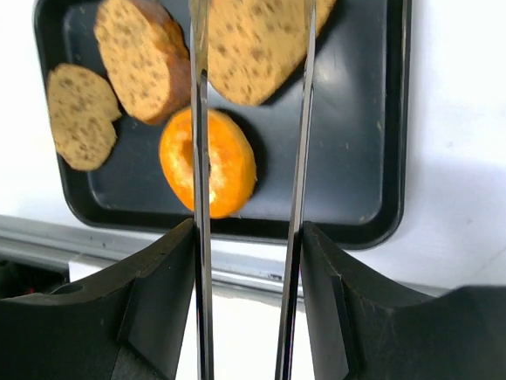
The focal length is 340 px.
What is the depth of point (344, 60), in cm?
26.7
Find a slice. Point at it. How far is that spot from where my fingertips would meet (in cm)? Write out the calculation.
Where the fingertips would meet: pixel (248, 228), depth ≈ 14.9 cm
Slice: pixel (256, 12), depth ≈ 24.9 cm
Forward = object depth - fingertip depth = 24.9 - 14.9 = 10.0 cm
Right of the fingertips ≈ 0.2 cm
Down from the fingertips ≈ -14.4 cm
Total distance = √(forward² + right² + down²) = √(10.0² + 0.2² + (-14.4)²) = 17.5 cm
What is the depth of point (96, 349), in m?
0.061
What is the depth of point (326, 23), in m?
0.265
